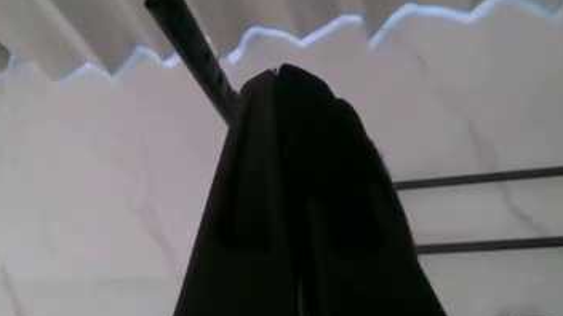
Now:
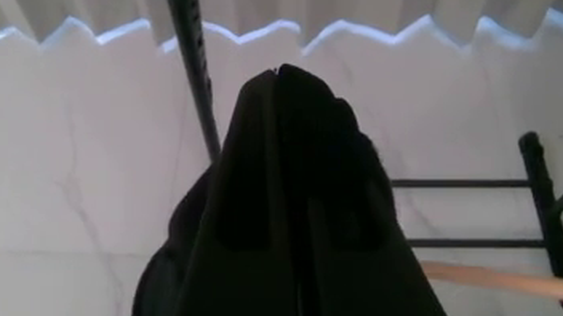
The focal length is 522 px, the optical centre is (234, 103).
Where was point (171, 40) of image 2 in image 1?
[235, 51]
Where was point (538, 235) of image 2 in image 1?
out of view
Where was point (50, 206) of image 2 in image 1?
[131, 233]
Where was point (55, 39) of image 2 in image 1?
[127, 68]
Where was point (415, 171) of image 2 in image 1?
[508, 162]
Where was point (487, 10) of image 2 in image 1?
out of view
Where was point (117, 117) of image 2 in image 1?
[187, 139]
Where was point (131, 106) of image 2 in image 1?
[200, 126]
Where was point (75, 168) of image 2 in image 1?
[152, 193]
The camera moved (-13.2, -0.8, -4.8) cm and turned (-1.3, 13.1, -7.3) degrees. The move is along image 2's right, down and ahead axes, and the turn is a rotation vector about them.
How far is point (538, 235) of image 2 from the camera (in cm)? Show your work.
In image 1: out of view, so can't triangulate
Depth by eye ≈ 113.4 cm
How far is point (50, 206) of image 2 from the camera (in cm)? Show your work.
In image 1: (131, 233)
Lens distortion: small
Without the rotation = (131, 233) rotated by (1.3, -13.1, 7.3) degrees = (-17, 207)
Disparity in x = -17 - 50 = -67 px
Pixels from centre = -17 - 234 = -251 px
Depth = (focal length · move right - pixels from centre · move ahead) / disparity = (522 · (-13.2) - (-251) · (-4.8)) / (-67) = (-6890.4 - 1204.8) / (-67) = -8095.2 / (-67) = 120.8 cm
